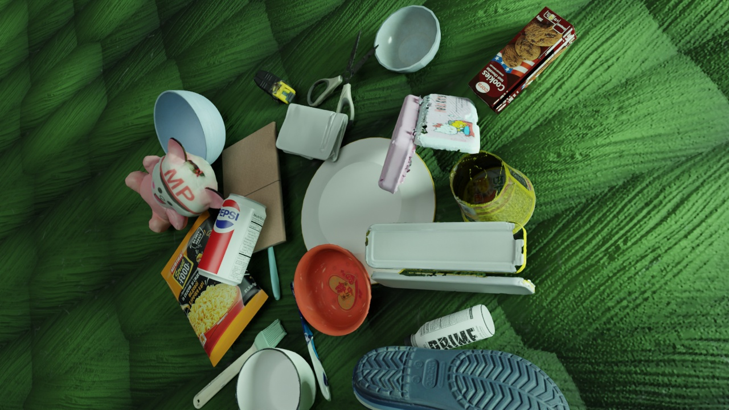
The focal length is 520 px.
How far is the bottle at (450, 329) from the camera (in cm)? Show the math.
Edges: (406, 344), (491, 316)
True span across the view ≈ 11.5 cm
Span in pixels = sqrt((491 - 406)^2 + (344 - 316)^2) = 89 px
Distance = focal length * true span / span in pixels = 520 * 11.5 / 89 = 67.2 cm
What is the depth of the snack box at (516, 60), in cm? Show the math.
Edges: (481, 99), (565, 19)
True span across the view ≈ 15.7 cm
Span in pixels = sqrt((565 - 481)^2 + (99 - 19)^2) = 116 px
Distance = focal length * true span / span in pixels = 520 * 15.7 / 116 = 70.4 cm
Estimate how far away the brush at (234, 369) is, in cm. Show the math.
Edges: (193, 402), (283, 327)
True span across the view ≈ 18.8 cm
Span in pixels = sqrt((283 - 193)^2 + (402 - 327)^2) = 117 px
Distance = focal length * true span / span in pixels = 520 * 18.8 / 117 = 83.6 cm
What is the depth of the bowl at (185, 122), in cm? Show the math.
Edges: (160, 93), (213, 163)
True span across the view ≈ 15.7 cm
Span in pixels = sqrt((213 - 160)^2 + (163 - 93)^2) = 88 px
Distance = focal length * true span / span in pixels = 520 * 15.7 / 88 = 92.8 cm
